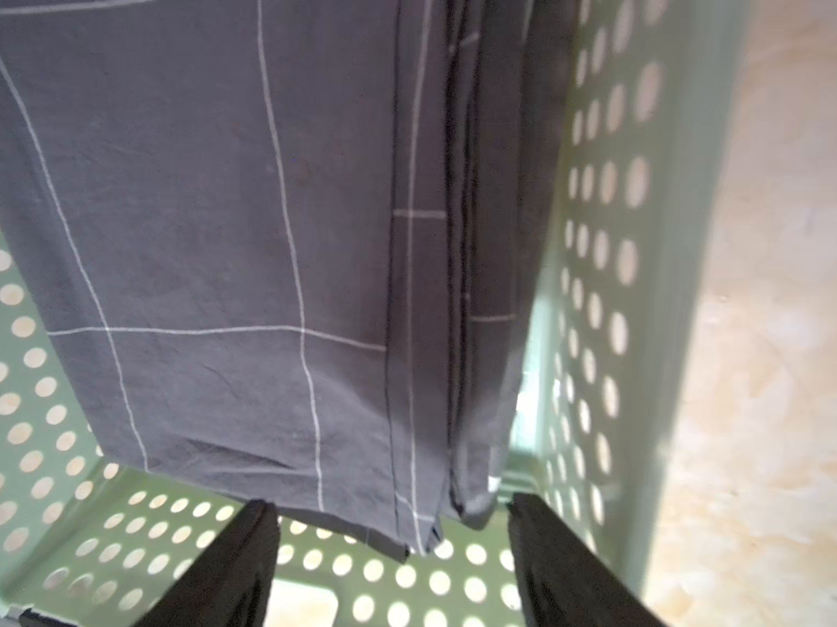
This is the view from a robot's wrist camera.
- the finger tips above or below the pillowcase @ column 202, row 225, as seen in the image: Below.
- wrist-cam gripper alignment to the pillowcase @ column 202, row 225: 6 centimeters left, 6 centimeters up.
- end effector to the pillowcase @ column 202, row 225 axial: 6 centimeters.
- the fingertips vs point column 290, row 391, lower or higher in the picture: Lower.
